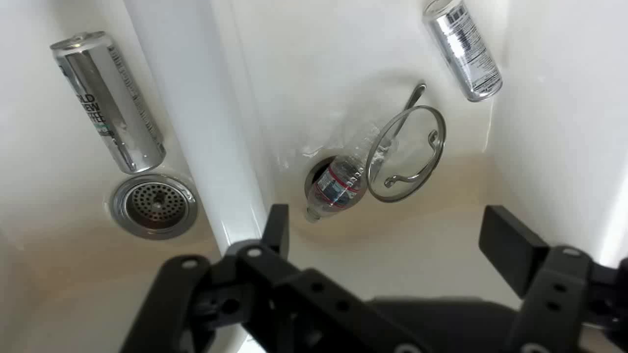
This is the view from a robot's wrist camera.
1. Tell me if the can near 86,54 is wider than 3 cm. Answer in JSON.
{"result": true}
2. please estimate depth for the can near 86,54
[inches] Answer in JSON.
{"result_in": 14}
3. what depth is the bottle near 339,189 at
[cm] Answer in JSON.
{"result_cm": 50}
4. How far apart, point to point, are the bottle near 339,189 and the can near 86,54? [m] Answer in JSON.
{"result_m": 0.33}
